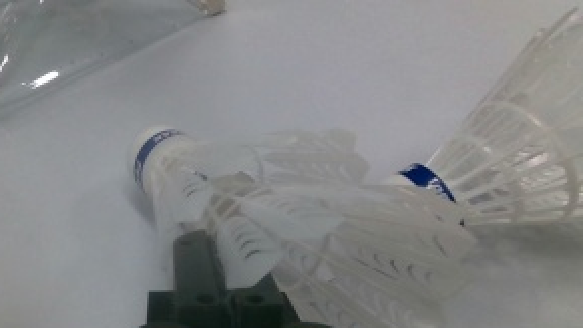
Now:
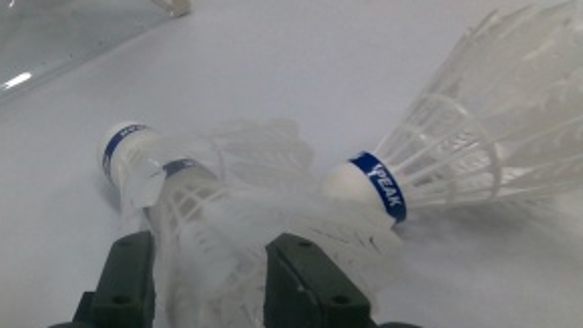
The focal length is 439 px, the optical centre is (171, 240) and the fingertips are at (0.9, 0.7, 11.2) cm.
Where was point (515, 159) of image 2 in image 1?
out of view
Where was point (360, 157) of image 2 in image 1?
[413, 170]
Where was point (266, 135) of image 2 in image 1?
[313, 145]
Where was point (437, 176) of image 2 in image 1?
[498, 192]
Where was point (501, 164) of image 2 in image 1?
[580, 181]
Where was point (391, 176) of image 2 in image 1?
[448, 191]
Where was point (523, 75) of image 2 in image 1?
out of view
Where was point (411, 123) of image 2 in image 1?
[472, 134]
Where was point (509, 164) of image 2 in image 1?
out of view
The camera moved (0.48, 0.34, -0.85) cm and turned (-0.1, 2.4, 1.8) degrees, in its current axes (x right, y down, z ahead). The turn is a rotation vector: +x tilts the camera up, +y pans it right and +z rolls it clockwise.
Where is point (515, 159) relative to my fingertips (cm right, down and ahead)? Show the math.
In image 1: out of view, so can't triangulate
Depth by eye ≈ 12.0 cm
Right of the camera = (x - centre x) × depth / focal length = (515 - 171) × 12.0 / 439 = 9.4 cm
Down from the camera = (y - centre y) × depth / focal length = (159 - 240) × 12.0 / 439 = -2.2 cm
From the fingertips = (right, down, depth) - fingertips = (9.4, -2.2, 12.0) - (0.9, 0.7, 11.2) = (8.5, -2.9, 0.8) cm
Between the fingers? no
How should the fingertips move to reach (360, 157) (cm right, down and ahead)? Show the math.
In image 1: (413, 170)
Lens distortion: small
With the camera's turn undone = (413, 170) rotated by (0.1, -2.4, -1.8) degrees = (387, 164)
Parallax in x = 387 - 360 = 27 px
Pixels from centre = 387 - 171 = 216 px
Depth = (focal length × move right - pixels from centre × move ahead) / parallax = (439 × 0.48 - 216 × (-0.85)) / 27 = (210.72 - (-183.6)) / 27 = 394.32 / 27 = 14.6 cm
Right of the camera = (x - centre x) × depth / focal length = (360 - 171) × 14.6 / 439 = 6.3 cm
Down from the camera = (y - centre y) × depth / focal length = (157 - 240) × 14.6 / 439 = -2.8 cm
From the fingertips = (right, down, depth) - fingertips = (6.3, -2.8, 14.6) - (0.9, 0.7, 11.2) = (5.4, -3.5, 3.4) cm
Between the fingers? no
